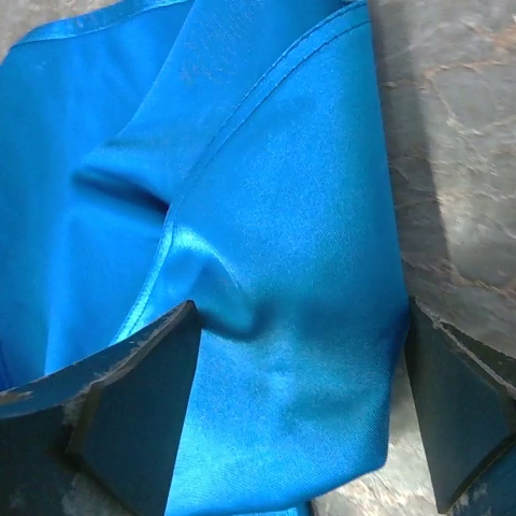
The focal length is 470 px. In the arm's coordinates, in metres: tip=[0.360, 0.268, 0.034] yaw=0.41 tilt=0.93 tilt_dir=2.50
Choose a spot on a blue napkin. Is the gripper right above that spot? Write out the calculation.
Blue napkin: at (100, 206)
Going straight down, the gripper lands at: (300, 311)
Error right in the image ≈ -0.111 m
Error up in the image ≈ 0.033 m
Image right, in the arm's axes = (cos(yaw), sin(yaw)) = (cos(0.41), sin(0.41)) = (0.917, 0.399)
Image up, in the arm's axes = (-sin(yaw), cos(yaw)) = (-0.399, 0.917)
Move = error right × image right + error up × image up = -0.111 × (0.917, 0.399) + 0.033 × (-0.399, 0.917) = (-0.115, -0.014) m
Goal = tip + move = (0.360, 0.268) + (-0.115, -0.014) = (0.245, 0.254) m
Length of the move = √((-0.115)² + (-0.014)²) = 0.116 m
Lined up (within 0.02 m)? 0.116 ≥ 0.02, so no
